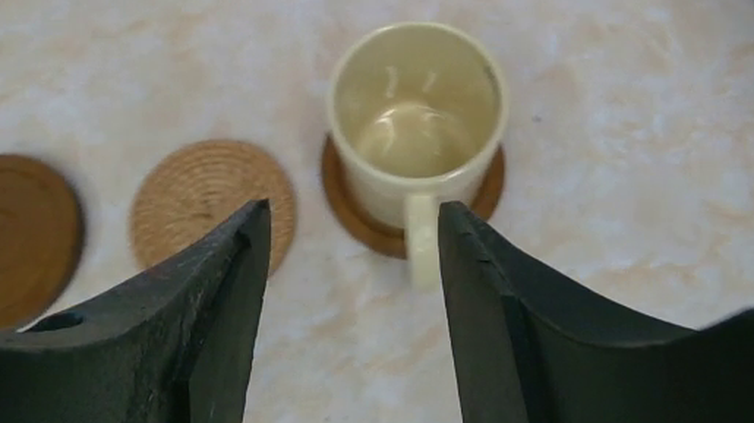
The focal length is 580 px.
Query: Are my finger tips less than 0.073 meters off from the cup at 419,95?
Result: nope
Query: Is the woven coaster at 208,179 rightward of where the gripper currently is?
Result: nope
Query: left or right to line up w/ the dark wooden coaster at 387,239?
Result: right
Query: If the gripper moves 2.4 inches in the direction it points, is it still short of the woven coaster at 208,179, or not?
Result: yep
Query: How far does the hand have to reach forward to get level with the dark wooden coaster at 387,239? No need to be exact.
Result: 8 centimeters
